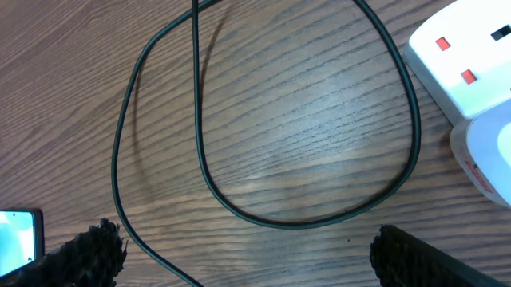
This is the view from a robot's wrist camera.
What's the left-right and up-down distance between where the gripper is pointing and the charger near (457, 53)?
right: 10.9 cm; up: 5.8 cm

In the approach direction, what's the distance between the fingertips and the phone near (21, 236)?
15.2 cm

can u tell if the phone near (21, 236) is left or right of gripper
left

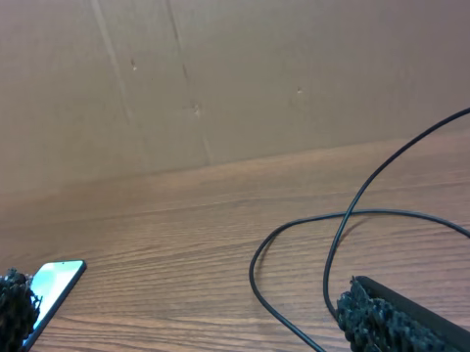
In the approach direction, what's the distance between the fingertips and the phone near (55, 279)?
25.8 cm

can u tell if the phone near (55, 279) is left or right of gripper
left

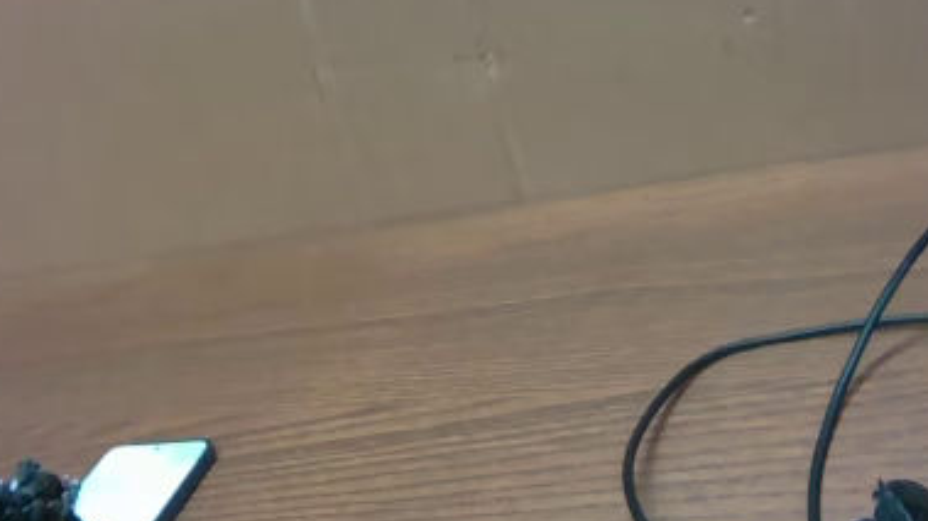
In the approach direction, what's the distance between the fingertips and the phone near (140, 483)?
26.2 cm

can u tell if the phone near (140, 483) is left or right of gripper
left

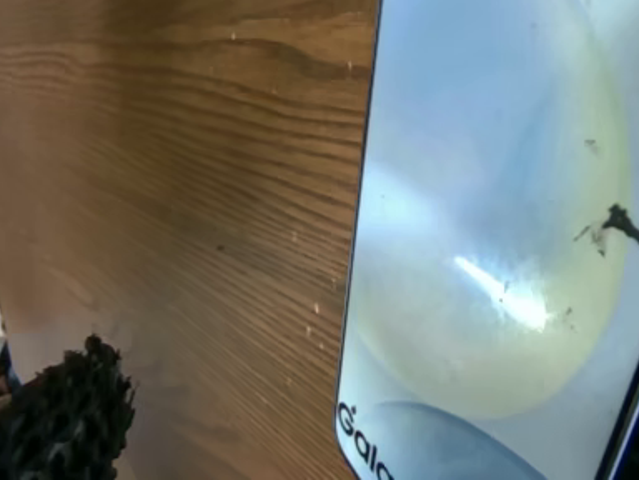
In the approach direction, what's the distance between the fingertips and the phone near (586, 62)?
1.1 cm

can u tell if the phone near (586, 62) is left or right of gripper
right

